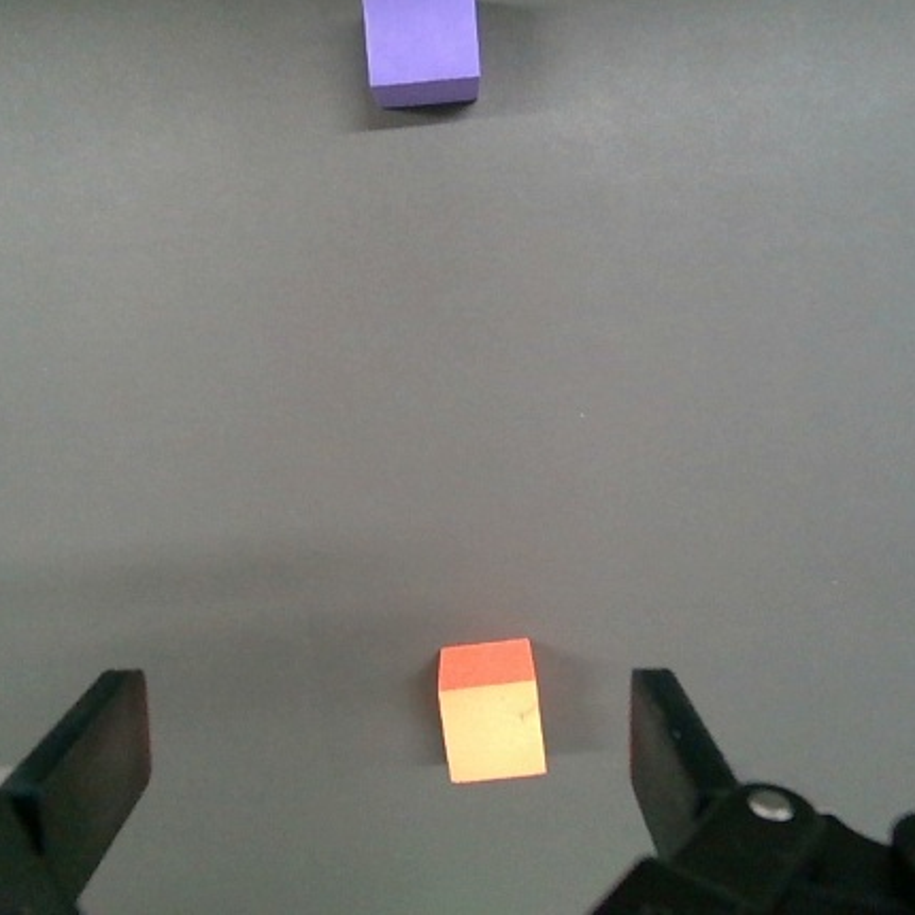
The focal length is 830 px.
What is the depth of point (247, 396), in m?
0.548
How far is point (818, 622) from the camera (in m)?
0.556
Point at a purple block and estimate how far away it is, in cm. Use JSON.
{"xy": [418, 9], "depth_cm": 45.6}
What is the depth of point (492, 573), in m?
0.560
